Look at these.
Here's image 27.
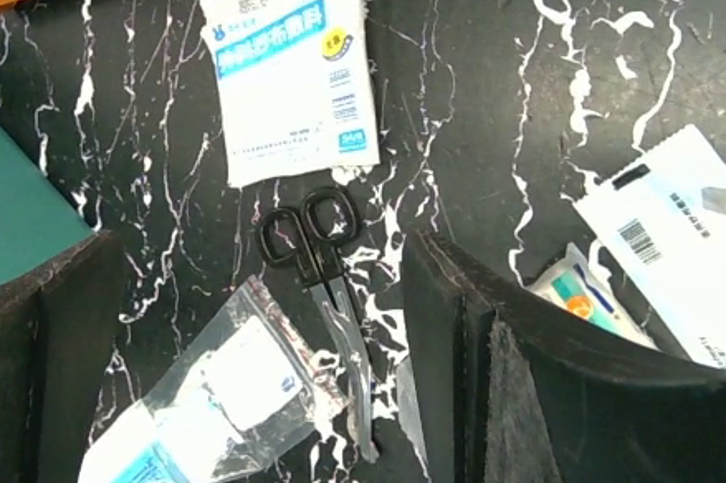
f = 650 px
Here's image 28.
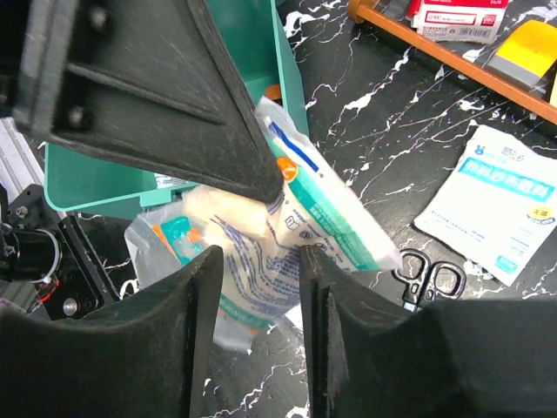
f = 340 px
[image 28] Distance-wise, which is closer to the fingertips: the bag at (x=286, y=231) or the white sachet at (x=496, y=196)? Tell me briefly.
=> The answer is the bag.
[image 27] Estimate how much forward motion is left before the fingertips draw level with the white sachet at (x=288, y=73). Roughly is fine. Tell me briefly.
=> 0.18 meters or so.
